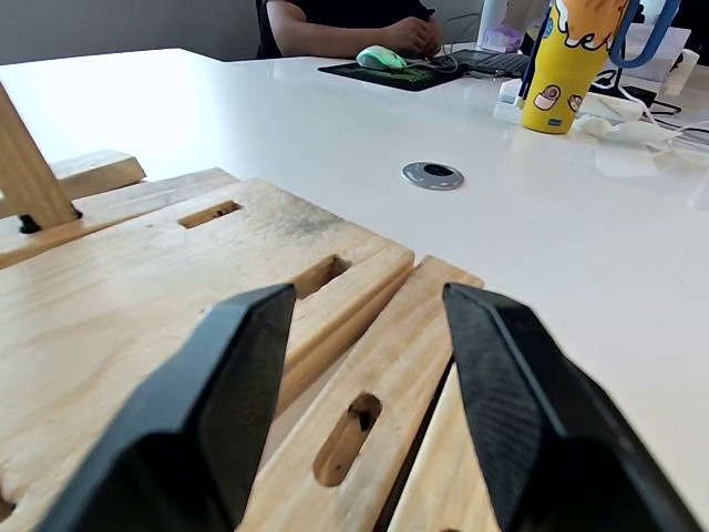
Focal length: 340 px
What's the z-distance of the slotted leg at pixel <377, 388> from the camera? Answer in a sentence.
From where the picture was taken, the slotted leg at pixel <377, 388> is about 11.9 centimetres away.

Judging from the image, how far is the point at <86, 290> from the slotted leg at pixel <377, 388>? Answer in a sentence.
A string stretched from the point at <86, 290> to the slotted leg at pixel <377, 388> would measure 12.4 centimetres.

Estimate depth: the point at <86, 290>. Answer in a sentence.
From where the picture was taken, the point at <86, 290> is about 13.8 centimetres away.

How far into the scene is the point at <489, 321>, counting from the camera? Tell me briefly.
The point at <489, 321> sits 7.3 centimetres from the camera.

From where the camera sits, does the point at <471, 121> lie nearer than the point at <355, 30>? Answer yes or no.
Yes.

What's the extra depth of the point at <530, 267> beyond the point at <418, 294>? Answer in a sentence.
Along the viewing axis, the point at <530, 267> lies beyond the point at <418, 294> by 5.7 centimetres.

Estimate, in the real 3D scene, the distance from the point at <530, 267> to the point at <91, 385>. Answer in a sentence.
The segment joining the point at <530, 267> and the point at <91, 385> has a length of 22.7 centimetres.

